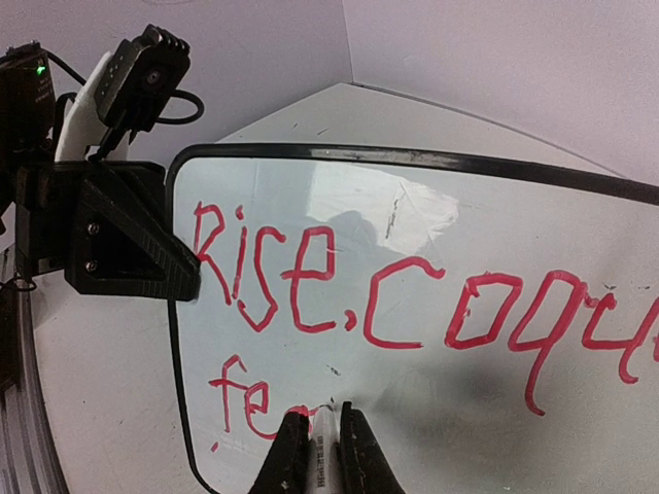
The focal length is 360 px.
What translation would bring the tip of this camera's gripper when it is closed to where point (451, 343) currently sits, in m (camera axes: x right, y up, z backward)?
(0.040, 0.020, -0.014)

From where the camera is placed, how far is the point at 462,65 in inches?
20.46

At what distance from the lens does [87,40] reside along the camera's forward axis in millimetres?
385

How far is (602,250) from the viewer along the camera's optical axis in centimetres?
8.2

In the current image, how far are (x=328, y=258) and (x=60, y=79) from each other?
1.752ft

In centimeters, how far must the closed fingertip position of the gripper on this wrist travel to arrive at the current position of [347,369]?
3.4

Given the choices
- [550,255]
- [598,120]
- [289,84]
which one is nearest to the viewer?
[550,255]

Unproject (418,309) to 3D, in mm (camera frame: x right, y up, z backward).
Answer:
(32, -20, -111)

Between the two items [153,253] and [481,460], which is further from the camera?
[153,253]

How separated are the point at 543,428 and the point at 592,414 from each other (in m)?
0.019

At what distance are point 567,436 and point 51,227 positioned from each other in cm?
24.5

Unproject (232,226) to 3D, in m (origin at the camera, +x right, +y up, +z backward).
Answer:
(-0.036, 0.008, -0.139)

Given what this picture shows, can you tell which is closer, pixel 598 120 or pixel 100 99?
pixel 100 99

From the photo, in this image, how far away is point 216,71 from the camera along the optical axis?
551 millimetres

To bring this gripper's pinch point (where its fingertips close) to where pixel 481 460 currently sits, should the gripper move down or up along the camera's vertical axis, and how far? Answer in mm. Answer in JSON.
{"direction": "down", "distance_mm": 28}

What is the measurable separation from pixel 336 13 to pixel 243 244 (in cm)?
70.4

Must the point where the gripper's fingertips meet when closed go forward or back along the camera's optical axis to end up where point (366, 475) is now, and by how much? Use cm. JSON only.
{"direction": "back", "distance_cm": 3.3}

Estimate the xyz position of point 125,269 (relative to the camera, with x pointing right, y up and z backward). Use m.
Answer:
(-0.106, -0.012, -0.173)

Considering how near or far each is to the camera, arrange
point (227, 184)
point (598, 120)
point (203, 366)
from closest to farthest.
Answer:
point (227, 184)
point (203, 366)
point (598, 120)

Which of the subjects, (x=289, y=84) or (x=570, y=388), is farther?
(x=289, y=84)

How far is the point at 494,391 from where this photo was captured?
10.3cm

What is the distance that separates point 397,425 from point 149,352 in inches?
10.37

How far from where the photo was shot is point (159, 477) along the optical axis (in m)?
0.213

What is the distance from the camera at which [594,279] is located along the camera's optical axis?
0.084m

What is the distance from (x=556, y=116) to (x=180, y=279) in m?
0.554

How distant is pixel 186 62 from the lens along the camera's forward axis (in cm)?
15.5

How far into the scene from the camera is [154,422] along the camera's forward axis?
24.8 centimetres
